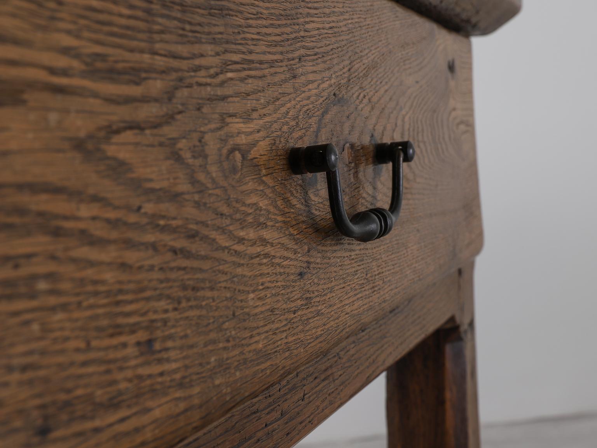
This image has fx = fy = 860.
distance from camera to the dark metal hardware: 23.3 inches
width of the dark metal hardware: 3.3 inches
